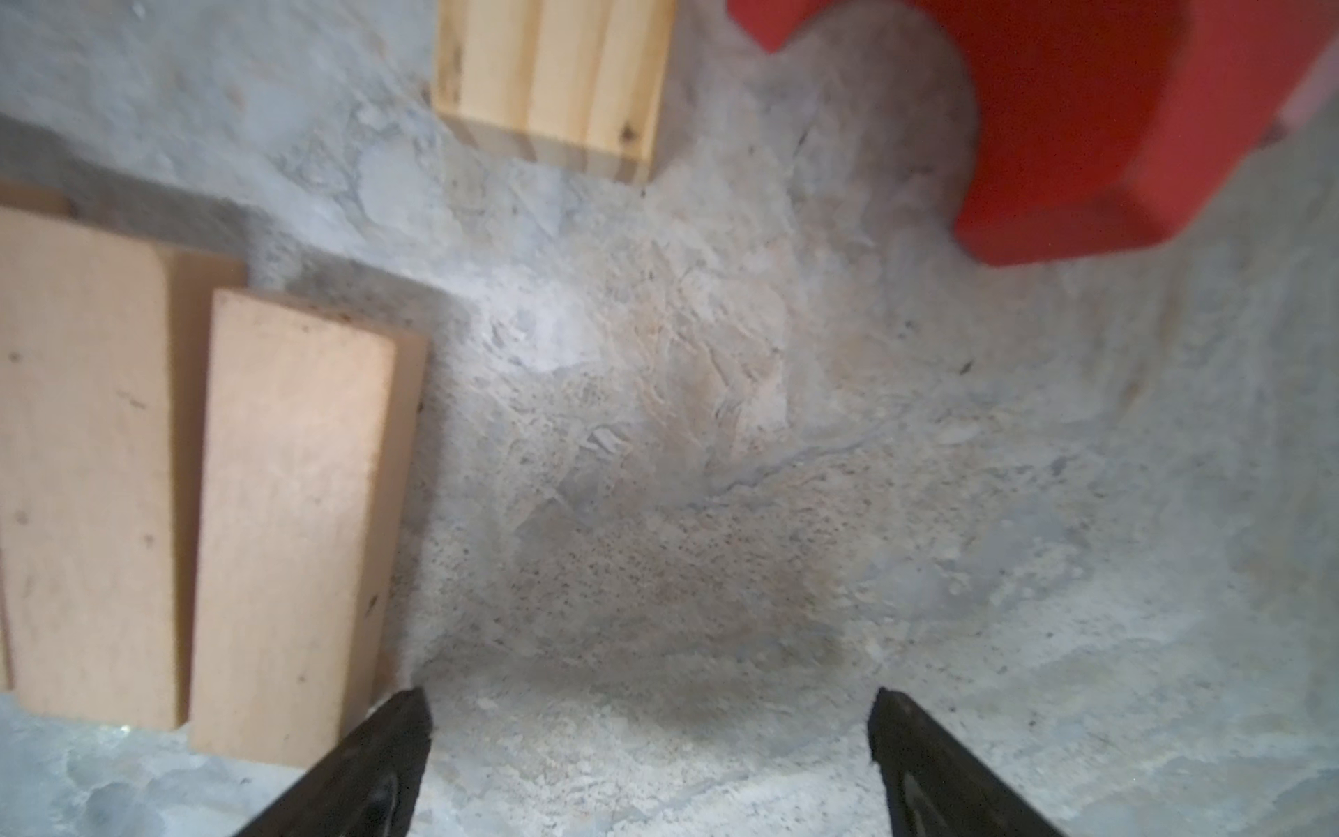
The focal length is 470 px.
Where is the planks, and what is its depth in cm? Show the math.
Location: (291, 507)
Endpoints: (256, 760), (322, 314)
Apparent size = √((322 − 256)² + (760 − 314)²) = 451 px
Actual size ≈ 7.5 cm
Depth = focal length × actual size ÷ apparent size = 470 × 7.5 ÷ 451 = 7.8 cm
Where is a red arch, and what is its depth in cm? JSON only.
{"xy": [1124, 123], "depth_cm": 5.6}
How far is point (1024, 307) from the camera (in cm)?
8.7
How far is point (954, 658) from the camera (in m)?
0.11
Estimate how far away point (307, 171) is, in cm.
7.4
